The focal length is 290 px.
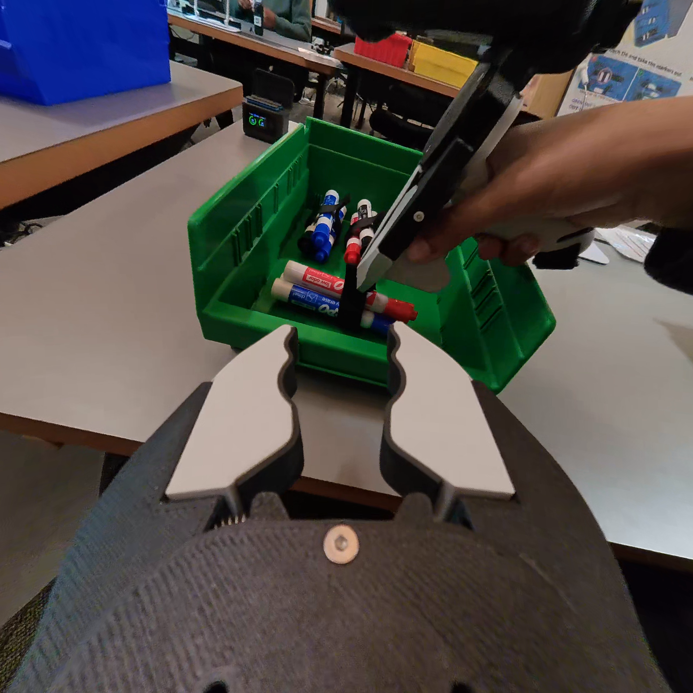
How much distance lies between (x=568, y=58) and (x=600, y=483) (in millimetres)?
271

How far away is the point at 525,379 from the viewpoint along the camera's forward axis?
28.4 cm

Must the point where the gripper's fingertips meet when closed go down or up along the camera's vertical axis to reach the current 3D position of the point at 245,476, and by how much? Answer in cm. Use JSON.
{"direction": "down", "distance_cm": 3.8}

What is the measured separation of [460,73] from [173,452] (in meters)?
2.00

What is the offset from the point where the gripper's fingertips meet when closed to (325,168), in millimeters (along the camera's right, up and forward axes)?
(-25, 215, 221)

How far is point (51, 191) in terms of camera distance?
0.31m

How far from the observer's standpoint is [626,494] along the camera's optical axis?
22.5 centimetres

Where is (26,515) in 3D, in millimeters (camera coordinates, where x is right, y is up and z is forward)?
(-715, -379, 650)

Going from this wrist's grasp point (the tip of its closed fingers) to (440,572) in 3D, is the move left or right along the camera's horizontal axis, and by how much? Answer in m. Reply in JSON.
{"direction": "right", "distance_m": 0.017}

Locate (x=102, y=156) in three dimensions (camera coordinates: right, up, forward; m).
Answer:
(-0.279, 0.217, 0.332)

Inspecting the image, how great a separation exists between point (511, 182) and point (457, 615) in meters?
0.18

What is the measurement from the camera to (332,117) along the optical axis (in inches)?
137.80

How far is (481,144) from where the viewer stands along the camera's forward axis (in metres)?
0.14

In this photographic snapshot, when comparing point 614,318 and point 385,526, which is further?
point 614,318

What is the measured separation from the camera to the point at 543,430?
24.7 cm

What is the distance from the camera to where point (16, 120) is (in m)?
0.30

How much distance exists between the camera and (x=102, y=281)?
0.797 ft

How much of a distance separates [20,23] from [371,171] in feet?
1.22

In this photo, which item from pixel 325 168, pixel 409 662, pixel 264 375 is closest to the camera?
pixel 409 662

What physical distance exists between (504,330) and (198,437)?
0.20 metres

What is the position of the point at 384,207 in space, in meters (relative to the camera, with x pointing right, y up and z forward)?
(0.051, 0.187, 0.390)

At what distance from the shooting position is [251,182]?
21.5 centimetres

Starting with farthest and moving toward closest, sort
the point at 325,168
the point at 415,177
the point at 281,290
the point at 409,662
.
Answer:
the point at 325,168
the point at 281,290
the point at 415,177
the point at 409,662

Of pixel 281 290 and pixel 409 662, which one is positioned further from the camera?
pixel 281 290

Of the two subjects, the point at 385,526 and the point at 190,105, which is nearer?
the point at 385,526

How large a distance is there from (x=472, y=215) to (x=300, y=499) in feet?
0.67

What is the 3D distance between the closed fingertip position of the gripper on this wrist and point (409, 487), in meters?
0.09
